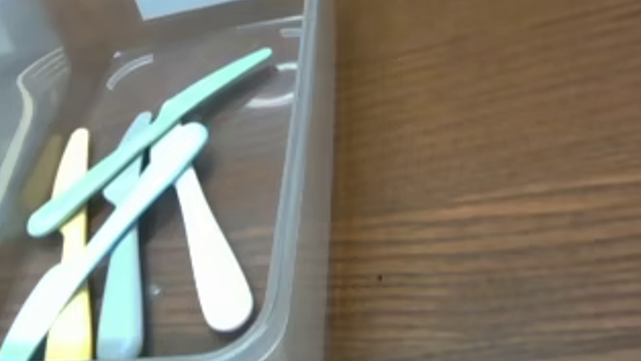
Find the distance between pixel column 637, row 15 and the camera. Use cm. roughly 36.6 centimeters
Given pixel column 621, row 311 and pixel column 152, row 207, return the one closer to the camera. pixel column 621, row 311
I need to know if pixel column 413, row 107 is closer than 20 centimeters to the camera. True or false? false
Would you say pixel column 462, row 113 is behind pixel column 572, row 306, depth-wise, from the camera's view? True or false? true
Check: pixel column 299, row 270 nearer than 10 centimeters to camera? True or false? false
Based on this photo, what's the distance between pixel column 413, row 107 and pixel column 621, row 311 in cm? roughly 14.1 centimeters
